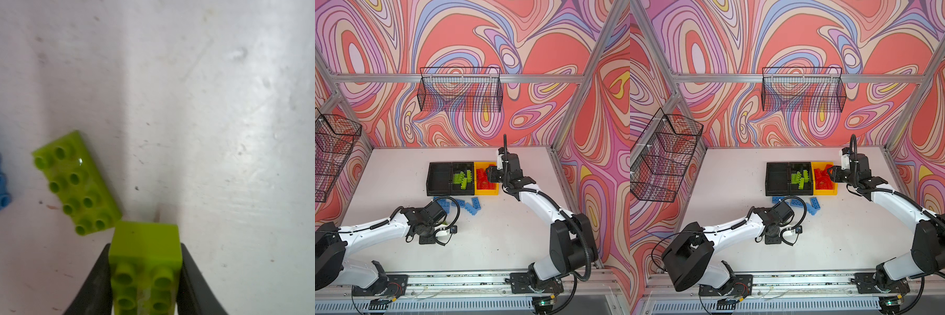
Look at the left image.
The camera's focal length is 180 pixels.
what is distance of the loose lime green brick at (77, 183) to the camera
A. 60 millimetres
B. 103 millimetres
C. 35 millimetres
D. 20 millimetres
B
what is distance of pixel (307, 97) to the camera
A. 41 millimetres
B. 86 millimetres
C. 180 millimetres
B
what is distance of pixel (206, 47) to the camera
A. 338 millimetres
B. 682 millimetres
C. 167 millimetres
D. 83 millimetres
D
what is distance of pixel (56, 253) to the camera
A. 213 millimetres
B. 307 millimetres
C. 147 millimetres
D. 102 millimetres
C
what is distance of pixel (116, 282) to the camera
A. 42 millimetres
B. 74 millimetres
B
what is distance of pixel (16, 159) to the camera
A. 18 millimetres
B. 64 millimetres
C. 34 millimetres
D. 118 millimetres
D
